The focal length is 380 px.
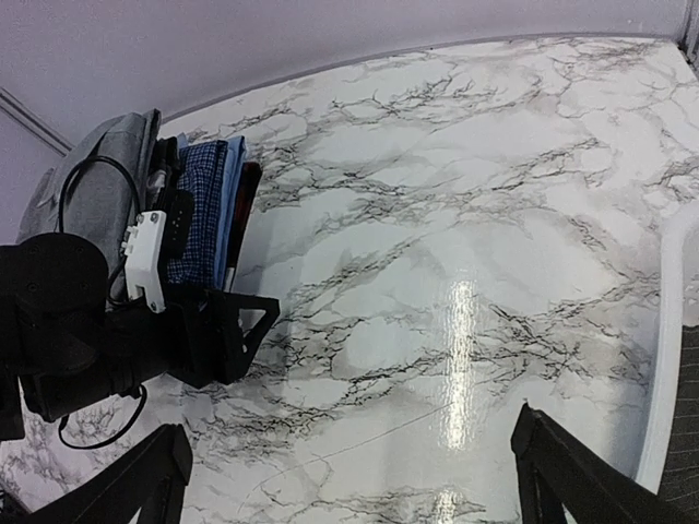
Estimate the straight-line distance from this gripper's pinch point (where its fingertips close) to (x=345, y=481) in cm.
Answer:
20.7

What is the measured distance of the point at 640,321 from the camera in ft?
0.73

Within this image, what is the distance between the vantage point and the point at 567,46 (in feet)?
1.14

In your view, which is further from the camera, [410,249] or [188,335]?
[410,249]

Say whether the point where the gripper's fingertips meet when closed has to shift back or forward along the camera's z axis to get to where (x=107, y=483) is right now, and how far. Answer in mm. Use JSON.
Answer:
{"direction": "back", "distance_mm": 35}

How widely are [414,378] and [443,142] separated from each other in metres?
0.23

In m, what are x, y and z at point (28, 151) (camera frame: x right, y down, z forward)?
(-0.709, -0.245, 0.627)

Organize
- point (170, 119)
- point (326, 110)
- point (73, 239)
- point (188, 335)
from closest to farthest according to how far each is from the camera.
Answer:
point (73, 239)
point (188, 335)
point (326, 110)
point (170, 119)

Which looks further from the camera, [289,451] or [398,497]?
[289,451]

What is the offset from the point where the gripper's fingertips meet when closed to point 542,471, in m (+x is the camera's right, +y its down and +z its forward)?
(0.051, 0.003, -0.016)

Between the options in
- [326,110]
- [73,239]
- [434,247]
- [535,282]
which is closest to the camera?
[73,239]

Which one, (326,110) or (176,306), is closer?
(176,306)

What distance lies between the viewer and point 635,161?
0.885 ft

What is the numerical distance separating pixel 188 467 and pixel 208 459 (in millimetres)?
265

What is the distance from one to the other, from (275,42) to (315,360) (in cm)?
42.1

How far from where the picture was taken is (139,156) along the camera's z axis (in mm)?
306

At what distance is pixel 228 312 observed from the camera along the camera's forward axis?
25.3 centimetres

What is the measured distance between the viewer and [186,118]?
0.56 m

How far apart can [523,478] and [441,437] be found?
0.596ft

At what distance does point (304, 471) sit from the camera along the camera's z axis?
0.902 feet

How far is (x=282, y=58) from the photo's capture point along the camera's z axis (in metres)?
0.49

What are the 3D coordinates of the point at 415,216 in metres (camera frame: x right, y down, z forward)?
(0.068, -0.038, 0.333)

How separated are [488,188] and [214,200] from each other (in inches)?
10.02

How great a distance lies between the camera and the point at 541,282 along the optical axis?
0.880 feet

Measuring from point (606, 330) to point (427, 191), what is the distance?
0.20 meters

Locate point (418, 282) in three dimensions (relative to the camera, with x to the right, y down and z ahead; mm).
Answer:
(65, 19, 308)

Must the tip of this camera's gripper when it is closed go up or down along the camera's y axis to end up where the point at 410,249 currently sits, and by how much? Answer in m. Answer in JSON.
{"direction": "up", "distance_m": 0.060}
